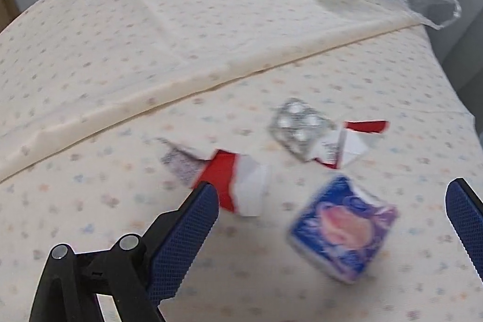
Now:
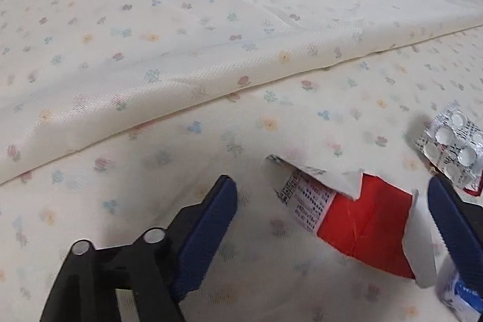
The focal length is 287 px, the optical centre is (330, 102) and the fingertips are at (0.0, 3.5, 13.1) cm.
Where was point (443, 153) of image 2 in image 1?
[286, 134]
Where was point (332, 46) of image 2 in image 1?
[208, 72]
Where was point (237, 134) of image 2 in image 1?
[148, 134]
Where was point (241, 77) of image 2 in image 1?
[149, 99]
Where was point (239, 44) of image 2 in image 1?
[151, 79]
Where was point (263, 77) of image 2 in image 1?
[165, 99]
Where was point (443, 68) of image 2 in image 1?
[323, 75]
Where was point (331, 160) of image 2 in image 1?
[207, 146]
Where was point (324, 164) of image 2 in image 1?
[201, 148]
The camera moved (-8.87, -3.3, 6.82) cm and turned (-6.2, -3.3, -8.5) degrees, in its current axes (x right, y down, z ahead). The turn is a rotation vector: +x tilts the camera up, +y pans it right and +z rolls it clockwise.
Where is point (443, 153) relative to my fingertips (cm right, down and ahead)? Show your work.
Match in image 1: (286, 134)
Lens distortion: small
Without the rotation = (286, 134) rotated by (6.2, 3.3, 8.5) degrees = (301, 97)
Disparity in x = 301 - 443 = -142 px
Pixels from centre = 301 - 330 = -29 px
Depth = (focal length * move right - pixels from centre * move ahead) / disparity = (287 * (-8.87) - (-29) * 6.82) / (-142) = (-2545.69 - (-197.78)) / (-142) = -2347.91 / (-142) = 16.5 cm
Right of the camera ~ 7.0 cm
Down from the camera ~ 3.1 cm
Offset = (right, down, depth) - fingertips = (7.0, 3.1, 16.5) - (0.0, 3.5, 13.1) = (7.0, -0.4, 3.4) cm
Is that point where the fingertips would close? no
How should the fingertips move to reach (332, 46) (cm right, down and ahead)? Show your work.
Match in image 1: (208, 72)
Lens distortion: too large to triangulate
Depth ~ 17.9 cm
Right of the camera = (x - centre x) * depth / focal length = (332 - 330) * 17.9 / 287 = 0.1 cm
Down from the camera = (y - centre y) * depth / focal length = (46 - 102) * 17.9 / 287 = -3.5 cm
Offset = (right, down, depth) - fingertips = (0.1, -3.5, 17.9) - (0.0, 3.5, 13.1) = (0.1, -7.0, 4.8) cm
Is that point where the fingertips would close? no
